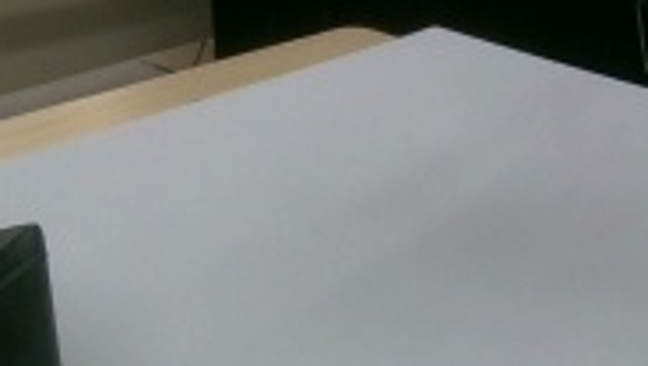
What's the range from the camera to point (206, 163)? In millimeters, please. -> I'd say 454 mm.
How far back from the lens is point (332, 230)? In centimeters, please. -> 39.5 cm.
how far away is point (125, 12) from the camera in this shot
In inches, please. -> I'd say 71.3 in.
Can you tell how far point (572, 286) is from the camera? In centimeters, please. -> It's 35.6 cm away.
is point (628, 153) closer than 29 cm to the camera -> Nope
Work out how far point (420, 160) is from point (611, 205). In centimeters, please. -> Around 11.4 cm, point to point.
